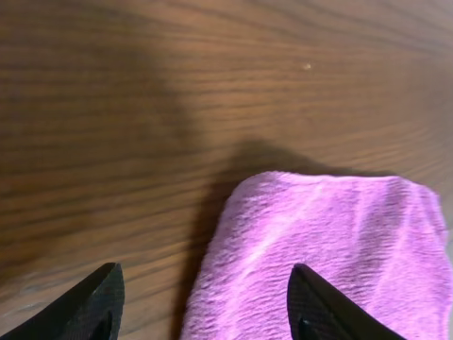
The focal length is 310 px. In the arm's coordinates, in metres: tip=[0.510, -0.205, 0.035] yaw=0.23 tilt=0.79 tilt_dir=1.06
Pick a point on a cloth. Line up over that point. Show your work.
Cloth: pixel (355, 226)
Where the gripper would land: (145, 257)
Offset right in the picture ~ 0.157 m
Offset up in the picture ~ 0.007 m
Picture right, in the arm's axes = (cos(yaw), sin(yaw)) = (cos(0.23), sin(0.23)) = (0.974, 0.228)
Picture up, in the arm's axes = (-sin(yaw), cos(yaw)) = (-0.228, 0.974)
Move = offset right * picture right + offset up * picture up = 0.157 * (0.974, 0.228) + 0.007 * (-0.228, 0.974) = (0.151, 0.043) m
Goal = tip + move = (0.510, -0.205) + (0.151, 0.043) = (0.661, -0.162) m
Length of the move = sqrt(0.151**2 + 0.043**2) = 0.157 m
Lined up to begin with (within 0.02 m)? 0.157 >= 0.02, so no
